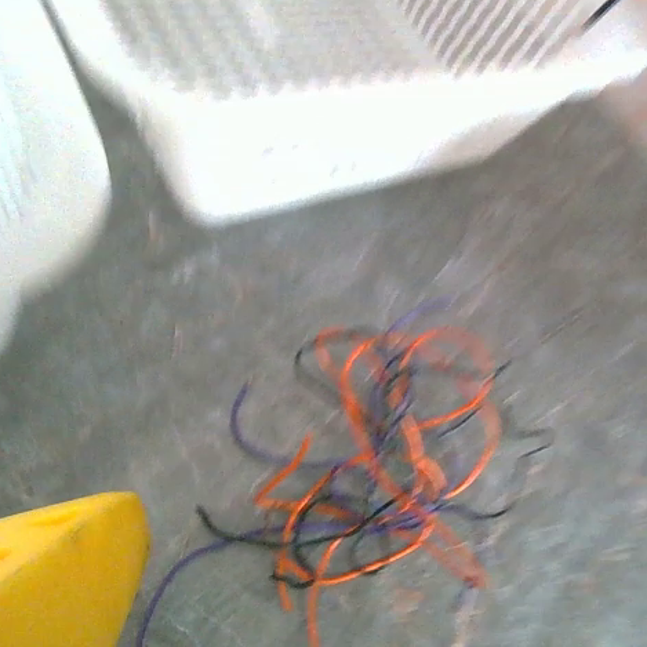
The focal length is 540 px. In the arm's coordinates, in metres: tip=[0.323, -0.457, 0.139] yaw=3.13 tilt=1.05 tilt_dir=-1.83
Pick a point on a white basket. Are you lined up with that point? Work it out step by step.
White basket: pixel (276, 95)
Going straight down, the gripper lands at: (274, 582)
Offset right in the picture ≈ -0.033 m
Offset up in the picture ≈ 0.119 m
Picture right, in the arm's axes = (cos(yaw), sin(yaw)) = (cos(3.13), sin(3.13)) = (-1.000, 0.012)
Picture up, in the arm's axes = (-sin(yaw), cos(yaw)) = (-0.012, -1.000)
Move = offset right × picture right + offset up × picture up = -0.033 × (-1.000, 0.012) + 0.119 × (-0.012, -1.000) = (0.032, -0.119) m
Target = tip + move = (0.323, -0.457) + (0.032, -0.119) = (0.355, -0.576) m
Length of the move = √(0.032² + (-0.119)²) = 0.123 m
Lined up (within 0.02 m)? 0.123 ≥ 0.02, so no
